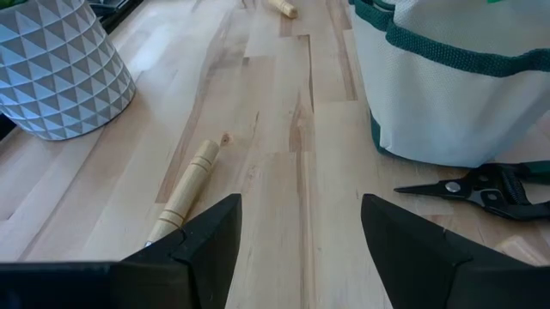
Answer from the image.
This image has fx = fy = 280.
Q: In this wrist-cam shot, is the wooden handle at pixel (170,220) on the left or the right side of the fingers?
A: From what I can see, left.
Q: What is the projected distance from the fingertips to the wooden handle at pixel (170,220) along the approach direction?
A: Looks like 7.1 centimeters.
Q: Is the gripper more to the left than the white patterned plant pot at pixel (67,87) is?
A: no
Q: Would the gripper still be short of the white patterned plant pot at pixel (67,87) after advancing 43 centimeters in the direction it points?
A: no
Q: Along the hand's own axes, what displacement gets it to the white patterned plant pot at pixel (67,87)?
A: It's 21.5 centimeters to the left, 2.8 centimeters up and 17.7 centimeters forward in the gripper's frame.
